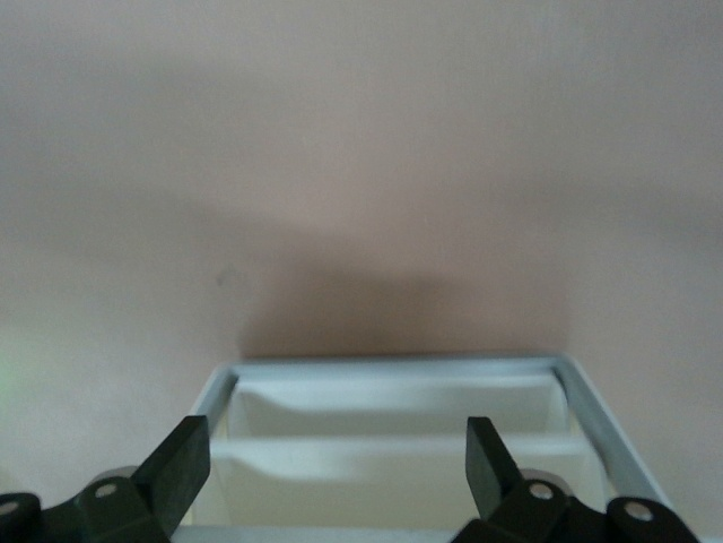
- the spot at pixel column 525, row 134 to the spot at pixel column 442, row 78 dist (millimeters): 63
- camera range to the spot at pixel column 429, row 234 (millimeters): 309
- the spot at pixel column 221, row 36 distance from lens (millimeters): 262
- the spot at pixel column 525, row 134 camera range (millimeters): 274
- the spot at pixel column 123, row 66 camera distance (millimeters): 273
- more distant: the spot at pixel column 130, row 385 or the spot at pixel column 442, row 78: spot at pixel column 130, row 385
